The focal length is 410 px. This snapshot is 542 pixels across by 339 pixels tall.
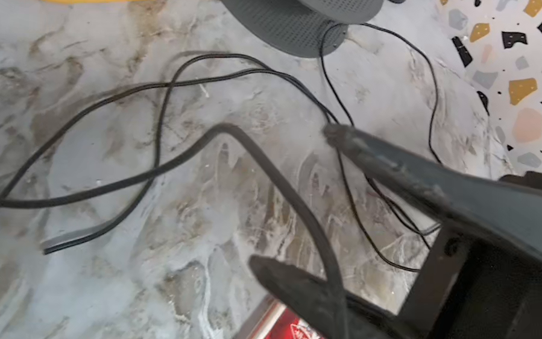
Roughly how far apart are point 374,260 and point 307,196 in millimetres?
96

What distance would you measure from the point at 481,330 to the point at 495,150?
0.585m

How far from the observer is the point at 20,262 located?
10.26 inches

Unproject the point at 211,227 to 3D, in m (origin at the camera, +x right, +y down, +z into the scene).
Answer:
(-0.041, 0.041, 0.323)

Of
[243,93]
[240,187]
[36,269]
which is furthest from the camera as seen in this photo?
[243,93]

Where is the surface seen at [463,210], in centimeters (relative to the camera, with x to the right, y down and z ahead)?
(5.0, 1.0, 9.8)

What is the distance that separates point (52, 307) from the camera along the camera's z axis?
0.261 metres

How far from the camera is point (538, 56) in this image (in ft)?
2.045

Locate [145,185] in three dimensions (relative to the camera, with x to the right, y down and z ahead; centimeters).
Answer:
(-8.3, 1.0, 30.6)

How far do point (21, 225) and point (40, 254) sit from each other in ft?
0.060

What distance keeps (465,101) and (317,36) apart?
0.303m

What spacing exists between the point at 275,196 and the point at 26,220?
0.172 meters

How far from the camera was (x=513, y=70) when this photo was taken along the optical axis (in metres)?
0.658

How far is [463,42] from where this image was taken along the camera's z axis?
0.705m

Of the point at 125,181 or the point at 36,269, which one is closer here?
the point at 36,269

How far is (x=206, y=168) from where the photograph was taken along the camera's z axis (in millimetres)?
336

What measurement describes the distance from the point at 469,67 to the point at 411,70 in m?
0.249

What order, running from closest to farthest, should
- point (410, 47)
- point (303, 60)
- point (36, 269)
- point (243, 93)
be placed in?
point (36, 269) < point (243, 93) < point (303, 60) < point (410, 47)

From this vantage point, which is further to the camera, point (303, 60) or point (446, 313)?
point (303, 60)

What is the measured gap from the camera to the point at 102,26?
32.8cm

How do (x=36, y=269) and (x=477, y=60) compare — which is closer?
(x=36, y=269)

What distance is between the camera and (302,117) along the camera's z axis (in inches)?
16.00

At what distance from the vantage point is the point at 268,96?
0.392 meters
